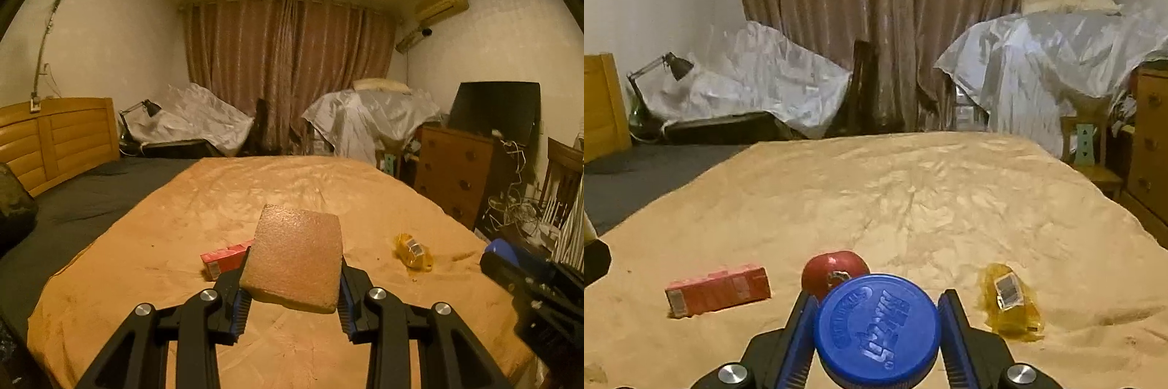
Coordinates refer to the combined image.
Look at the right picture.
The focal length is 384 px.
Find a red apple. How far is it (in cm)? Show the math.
Position in the image: (832, 269)
Edges: (801, 286), (858, 256)
Span in pixels = sqrt((858 - 801)^2 + (286 - 256)^2) = 64 px
Physical span: about 7.2 cm
Distance = focal length * physical span / span in pixels = 384 * 7.2 / 64 = 43.2 cm
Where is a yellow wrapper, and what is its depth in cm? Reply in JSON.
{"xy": [1010, 301], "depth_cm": 35.8}
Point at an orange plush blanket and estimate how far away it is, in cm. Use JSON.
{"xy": [941, 203], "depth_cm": 74.6}
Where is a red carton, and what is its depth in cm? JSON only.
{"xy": [719, 292], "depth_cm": 41.3}
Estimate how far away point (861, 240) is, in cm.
60.5
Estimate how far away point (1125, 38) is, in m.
1.61
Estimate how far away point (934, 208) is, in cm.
72.5
